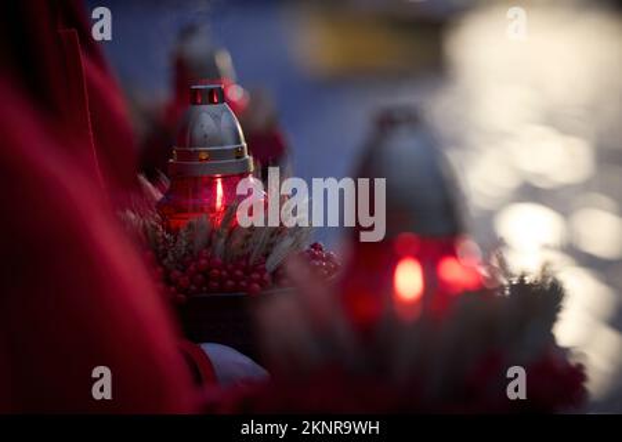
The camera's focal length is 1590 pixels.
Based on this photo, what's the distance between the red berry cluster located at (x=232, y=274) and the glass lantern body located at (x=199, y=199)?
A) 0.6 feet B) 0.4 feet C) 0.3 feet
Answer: B)
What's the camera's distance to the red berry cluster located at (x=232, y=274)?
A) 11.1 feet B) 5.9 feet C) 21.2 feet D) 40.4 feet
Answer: B)
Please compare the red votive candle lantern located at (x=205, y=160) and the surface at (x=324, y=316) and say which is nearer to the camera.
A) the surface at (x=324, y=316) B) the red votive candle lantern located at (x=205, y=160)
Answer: A)
